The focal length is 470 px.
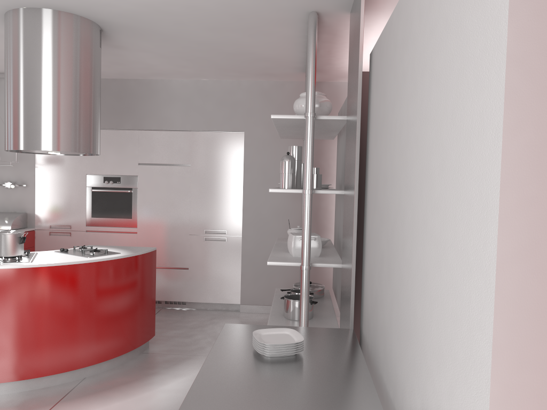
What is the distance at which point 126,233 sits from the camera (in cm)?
542

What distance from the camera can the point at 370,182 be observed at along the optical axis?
2.45 m

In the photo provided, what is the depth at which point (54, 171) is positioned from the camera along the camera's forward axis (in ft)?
17.8

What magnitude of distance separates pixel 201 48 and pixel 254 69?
808 mm

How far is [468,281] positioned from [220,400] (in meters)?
1.07

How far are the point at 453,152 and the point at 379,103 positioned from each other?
3.90 ft

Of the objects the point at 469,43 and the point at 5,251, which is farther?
the point at 5,251

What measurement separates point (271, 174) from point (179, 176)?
104 centimetres

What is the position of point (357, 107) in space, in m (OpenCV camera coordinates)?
(0.45, -0.53, 2.56)

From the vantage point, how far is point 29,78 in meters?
3.19

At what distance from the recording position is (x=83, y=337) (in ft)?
11.3

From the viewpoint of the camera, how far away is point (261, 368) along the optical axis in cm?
202

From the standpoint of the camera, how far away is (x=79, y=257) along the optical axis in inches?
140

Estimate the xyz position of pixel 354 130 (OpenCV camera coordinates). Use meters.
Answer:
(0.45, -0.41, 2.63)

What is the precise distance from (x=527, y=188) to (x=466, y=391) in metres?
0.45

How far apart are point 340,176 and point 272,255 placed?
1192mm

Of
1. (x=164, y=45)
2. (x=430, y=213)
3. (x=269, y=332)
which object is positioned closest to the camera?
(x=430, y=213)

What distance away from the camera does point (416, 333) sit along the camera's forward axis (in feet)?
4.72

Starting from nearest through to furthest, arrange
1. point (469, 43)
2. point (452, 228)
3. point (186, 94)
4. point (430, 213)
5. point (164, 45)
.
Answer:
point (469, 43) < point (452, 228) < point (430, 213) < point (164, 45) < point (186, 94)

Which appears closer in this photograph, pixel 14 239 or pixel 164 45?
pixel 14 239

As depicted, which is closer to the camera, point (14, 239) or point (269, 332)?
point (269, 332)

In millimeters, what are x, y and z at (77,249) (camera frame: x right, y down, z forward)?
(-1600, 359, 3861)

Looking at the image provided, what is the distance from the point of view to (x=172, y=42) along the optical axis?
3875mm
